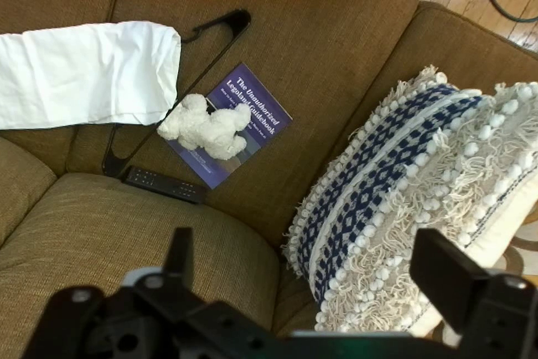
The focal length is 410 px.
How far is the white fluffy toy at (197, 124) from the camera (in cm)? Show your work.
Real size ≈ 14.9 cm
Edges: (166, 118), (238, 133)
Size in pixels = sqrt((238 - 166)^2 + (133 - 118)^2) = 74 px
Depth = focal length * real size / size in pixels = 410 * 14.9 / 74 = 82.6 cm
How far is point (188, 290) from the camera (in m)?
0.11
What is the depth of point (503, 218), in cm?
47.5
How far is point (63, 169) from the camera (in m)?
0.96
